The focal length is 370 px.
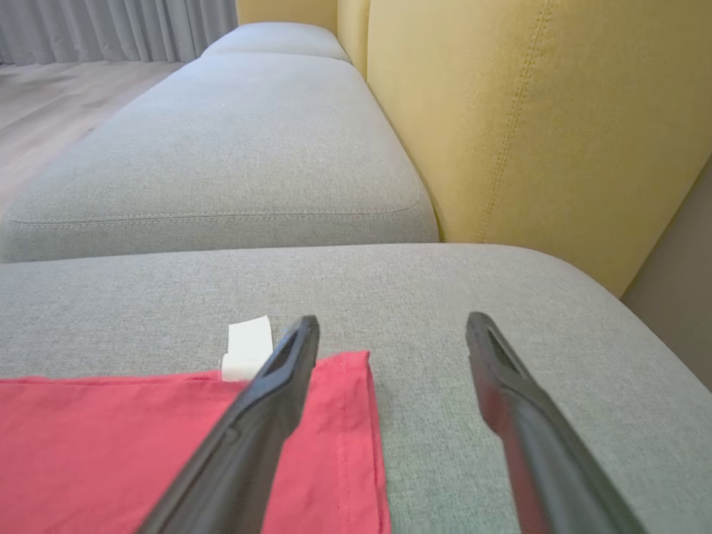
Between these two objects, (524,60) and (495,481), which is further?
(524,60)

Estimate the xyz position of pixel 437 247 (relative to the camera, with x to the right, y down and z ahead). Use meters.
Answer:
(0.083, -0.020, 0.369)

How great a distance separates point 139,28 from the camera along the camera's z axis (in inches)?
116.60

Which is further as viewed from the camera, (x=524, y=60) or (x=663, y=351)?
(x=524, y=60)

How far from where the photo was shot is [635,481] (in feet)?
0.529

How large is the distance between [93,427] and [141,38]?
368.3 centimetres

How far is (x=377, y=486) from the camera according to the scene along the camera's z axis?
0.155m

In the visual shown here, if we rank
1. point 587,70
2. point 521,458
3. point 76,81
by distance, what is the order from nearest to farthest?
point 521,458 → point 587,70 → point 76,81

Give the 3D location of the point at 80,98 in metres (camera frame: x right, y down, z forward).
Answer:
(-1.512, -0.926, 2.159)

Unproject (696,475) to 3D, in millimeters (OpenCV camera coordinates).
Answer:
(182, 111, 166)

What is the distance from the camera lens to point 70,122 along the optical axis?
5.964ft

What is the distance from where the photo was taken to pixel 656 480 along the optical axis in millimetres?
162

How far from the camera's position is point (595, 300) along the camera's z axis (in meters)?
0.298

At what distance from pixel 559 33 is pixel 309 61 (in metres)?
0.984

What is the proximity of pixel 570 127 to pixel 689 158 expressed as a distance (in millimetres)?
170

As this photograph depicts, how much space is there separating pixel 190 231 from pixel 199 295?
0.207 m

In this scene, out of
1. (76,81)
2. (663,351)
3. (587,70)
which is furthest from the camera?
(76,81)

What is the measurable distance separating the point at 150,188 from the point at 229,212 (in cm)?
10.1

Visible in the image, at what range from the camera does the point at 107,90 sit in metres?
2.294

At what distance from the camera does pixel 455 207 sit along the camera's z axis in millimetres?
500

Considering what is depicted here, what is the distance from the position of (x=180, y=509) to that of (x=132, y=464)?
140mm

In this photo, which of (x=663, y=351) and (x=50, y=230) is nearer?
(x=663, y=351)

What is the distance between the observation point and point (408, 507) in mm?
150
